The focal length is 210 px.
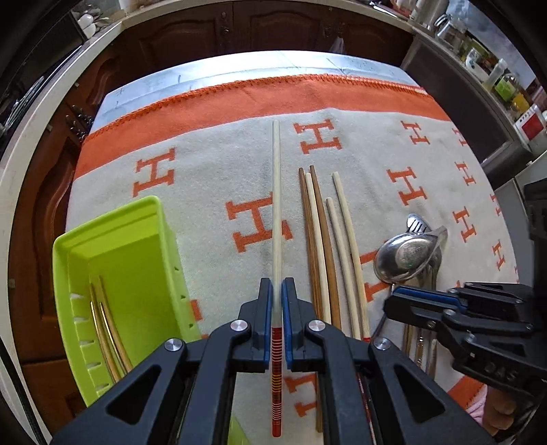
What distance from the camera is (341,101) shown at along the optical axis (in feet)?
0.76

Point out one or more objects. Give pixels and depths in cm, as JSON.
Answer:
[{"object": "cloth", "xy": [212, 164], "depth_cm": 18.6}, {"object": "bin", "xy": [136, 260], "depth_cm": 15.0}]

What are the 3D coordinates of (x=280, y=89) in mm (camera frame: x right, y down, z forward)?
(10, -187, 230)

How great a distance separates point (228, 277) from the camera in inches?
6.16

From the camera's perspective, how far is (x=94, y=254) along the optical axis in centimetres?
14.3

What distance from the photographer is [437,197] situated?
0.20 metres

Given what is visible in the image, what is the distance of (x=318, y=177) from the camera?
0.19 m

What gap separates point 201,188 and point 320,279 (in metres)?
0.13

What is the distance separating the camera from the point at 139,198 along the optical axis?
170mm

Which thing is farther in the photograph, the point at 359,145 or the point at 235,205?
the point at 359,145

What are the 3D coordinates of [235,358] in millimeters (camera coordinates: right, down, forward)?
(-14, 47, 67)

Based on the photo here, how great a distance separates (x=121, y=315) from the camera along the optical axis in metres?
0.14

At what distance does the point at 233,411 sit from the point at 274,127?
0.879 ft

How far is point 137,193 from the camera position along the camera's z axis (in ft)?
0.56

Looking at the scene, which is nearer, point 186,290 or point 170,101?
point 186,290

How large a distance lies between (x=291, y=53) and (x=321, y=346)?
0.43 metres

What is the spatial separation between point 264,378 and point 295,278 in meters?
0.08

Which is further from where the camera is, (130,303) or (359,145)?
(359,145)
